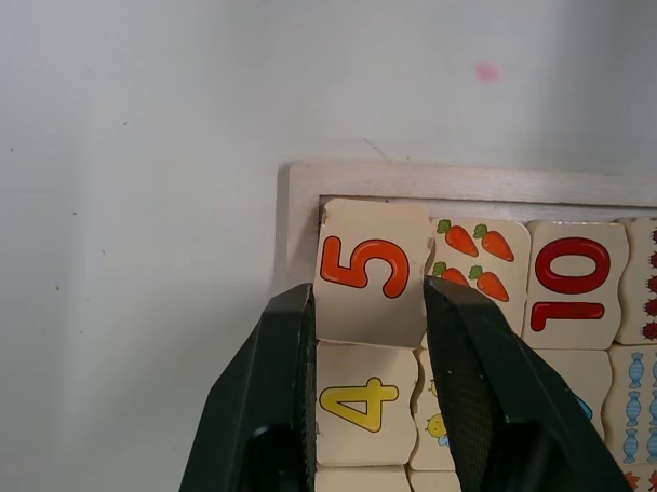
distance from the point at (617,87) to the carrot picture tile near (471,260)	6.2 centimetres
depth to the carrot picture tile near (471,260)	11.3 centimetres
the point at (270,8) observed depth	10.8 centimetres
